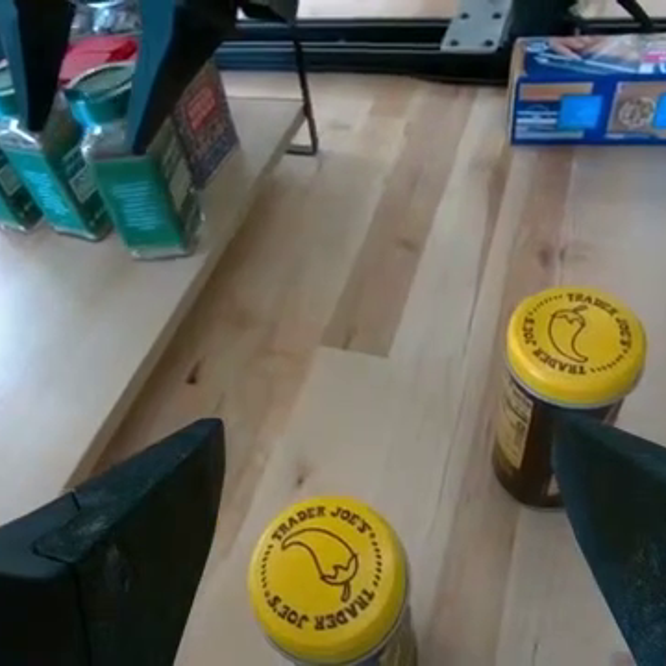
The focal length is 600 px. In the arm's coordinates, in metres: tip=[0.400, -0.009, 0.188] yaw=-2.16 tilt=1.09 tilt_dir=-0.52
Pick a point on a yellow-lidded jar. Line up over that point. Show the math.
Yellow-lidded jar: pixel (333, 574)
Spot straight below the gripper: (405, 603)
Error right in the picture ≈ -0.021 m
Error up in the picture ≈ 0.008 m
Picture right, in the arm's axes = (cos(yaw), sin(yaw)) = (cos(-2.16), sin(-2.16)) = (-0.556, -0.831)
Picture up, in the arm's axes = (-sin(yaw), cos(yaw)) = (0.831, -0.556)
Move = error right · picture right + error up · picture up = -0.021 · (-0.556, -0.831) + 0.008 · (0.831, -0.556) = (0.018, 0.013) m
New position = tip + move = (0.400, -0.009) + (0.018, 0.013) = (0.418, 0.004) m
Length of the move = √(0.018² + 0.013²) = 0.022 m
Lined up before moving (within 0.02 m)? 0.022 ≥ 0.02, so no
